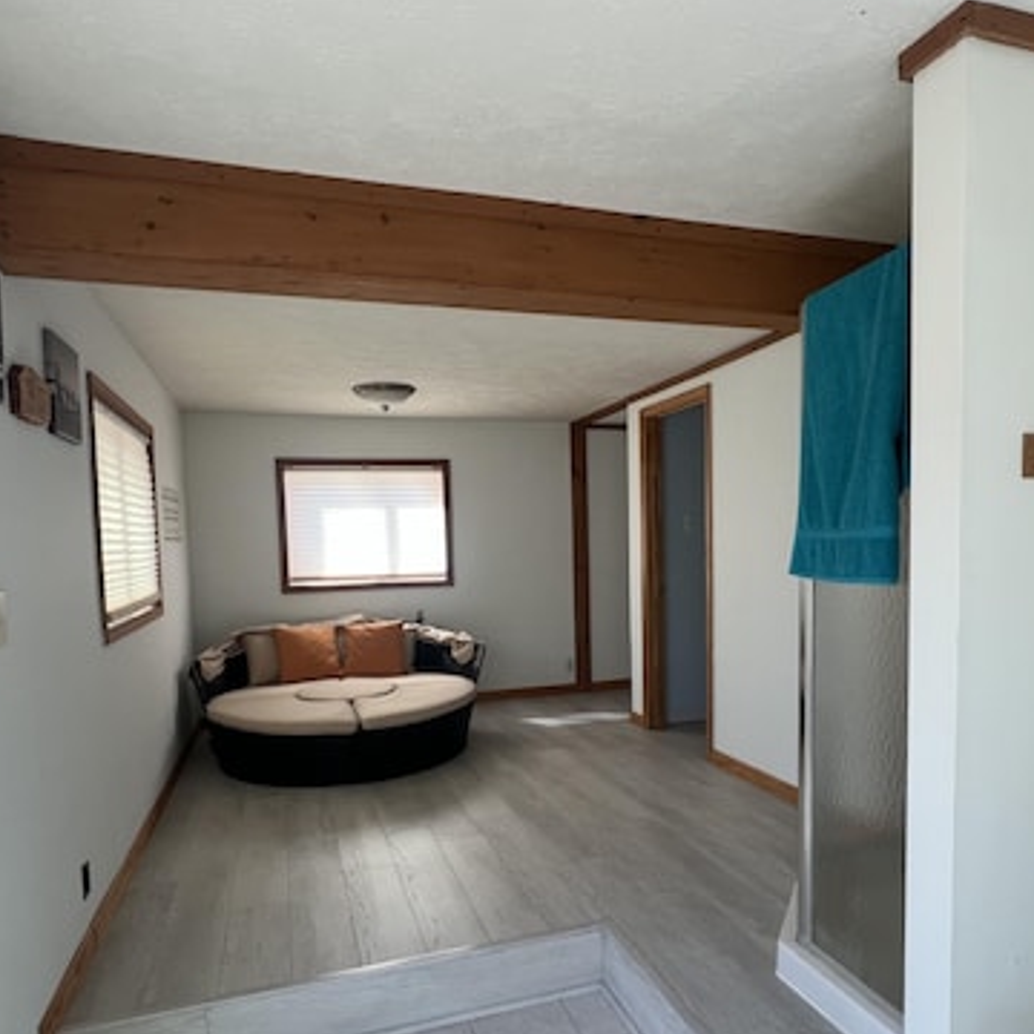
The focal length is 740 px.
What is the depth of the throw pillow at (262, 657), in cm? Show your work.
Edges: (255, 630), (266, 686)
Real size ~ 38.8 cm
Size in the image = sqrt((266 - 255)**2 + (686 - 630)**2) = 57 px
Distance from the camera = focal length * real size / size in the image = 740 * 38.8 / 57 = 503.7 cm
